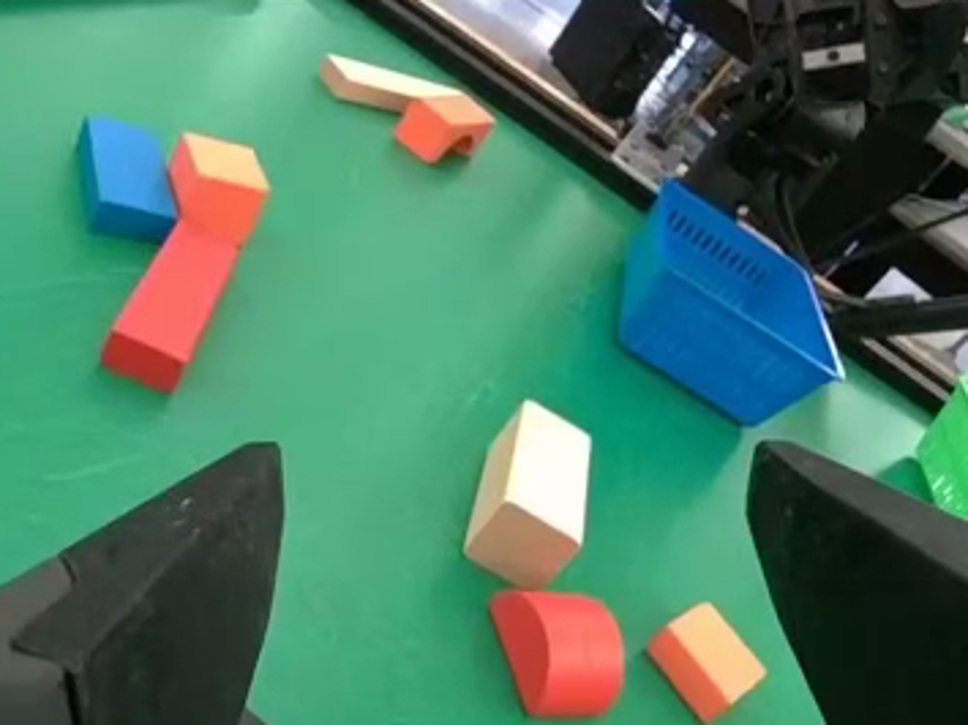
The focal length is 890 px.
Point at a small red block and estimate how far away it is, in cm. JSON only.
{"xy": [557, 630], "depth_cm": 26.2}
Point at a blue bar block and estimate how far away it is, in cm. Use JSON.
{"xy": [121, 156], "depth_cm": 34.7}
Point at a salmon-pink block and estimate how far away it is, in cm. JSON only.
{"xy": [219, 181], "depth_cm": 33.9}
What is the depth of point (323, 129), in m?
0.505
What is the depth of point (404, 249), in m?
0.448
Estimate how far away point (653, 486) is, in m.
0.398
